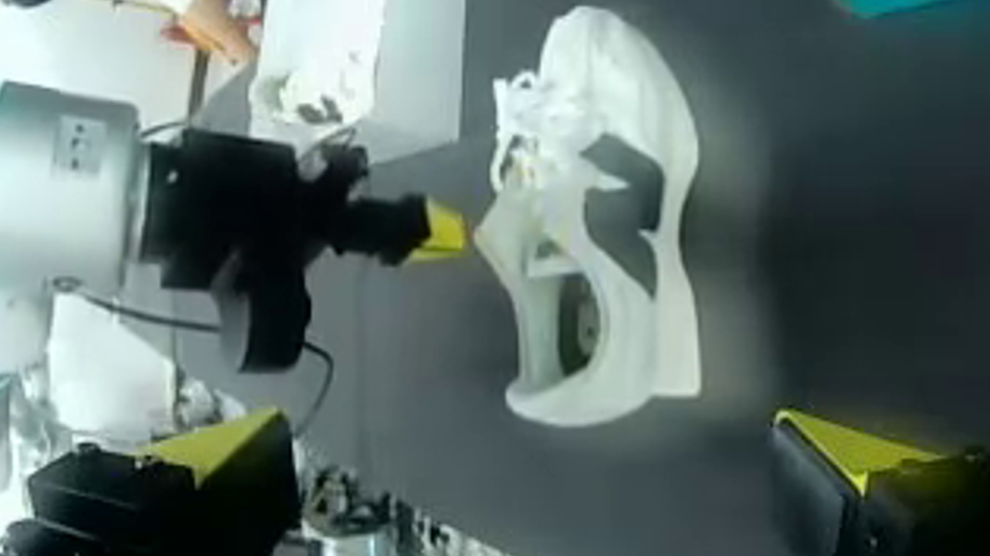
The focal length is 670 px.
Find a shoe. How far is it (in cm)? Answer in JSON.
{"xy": [595, 146], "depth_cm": 41.6}
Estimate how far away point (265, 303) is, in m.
0.284
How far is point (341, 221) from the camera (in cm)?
33.7
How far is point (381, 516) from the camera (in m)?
1.941
